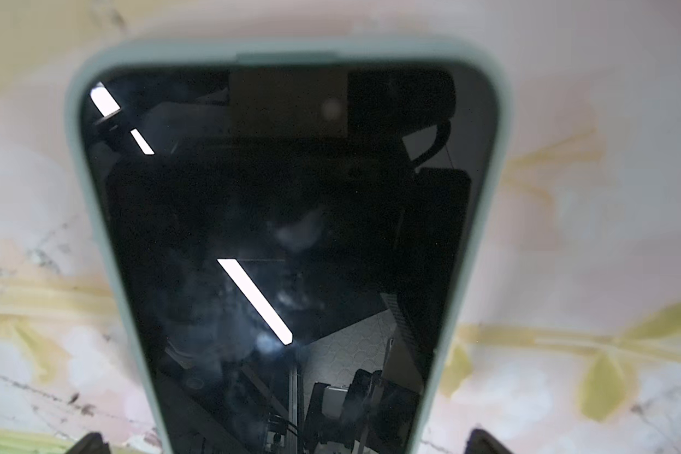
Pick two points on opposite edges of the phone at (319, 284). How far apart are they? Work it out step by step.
Physical size ≈ 8.5 cm
Edge pixels: (113, 289), (466, 282)
Size in pixels = √((466 - 113)² + (289 - 282)²) = 353 px
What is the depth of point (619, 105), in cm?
6.9
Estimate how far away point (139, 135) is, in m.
0.072
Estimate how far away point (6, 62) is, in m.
0.067
